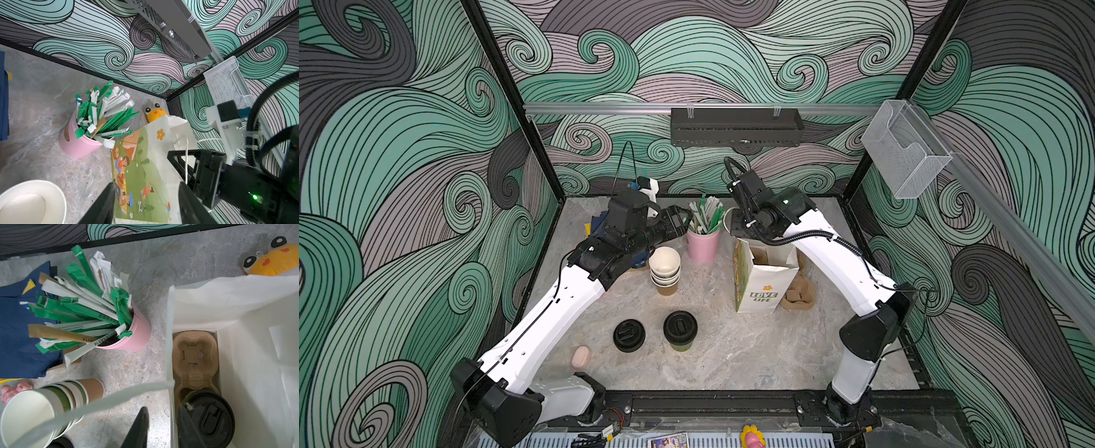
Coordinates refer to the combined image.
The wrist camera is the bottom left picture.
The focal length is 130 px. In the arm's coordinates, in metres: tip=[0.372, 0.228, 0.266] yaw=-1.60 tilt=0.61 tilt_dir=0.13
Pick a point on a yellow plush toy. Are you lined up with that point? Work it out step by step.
Yellow plush toy: pixel (279, 260)
Where the gripper would land, going straight down: (171, 373)
Gap right in the image ≈ 0.236 m
Gap up in the image ≈ 0.232 m
Image right, in the arm's axes = (cos(yaw), sin(yaw)) = (cos(-1.60), sin(-1.60)) = (-0.029, -1.000)
Image up, in the arm's axes = (-sin(yaw), cos(yaw)) = (1.000, -0.029)
Move = gap right × image right + gap up × image up = 0.236 × (-0.029, -1.000) + 0.232 × (1.000, -0.029) = (0.225, -0.243) m
Target = tip + move = (0.372, 0.228) + (0.225, -0.243) = (0.597, -0.015) m
Distance to move = √(0.225² + (-0.243)²) = 0.331 m
Lined up (within 0.02 m)? 0.331 ≥ 0.02, so no
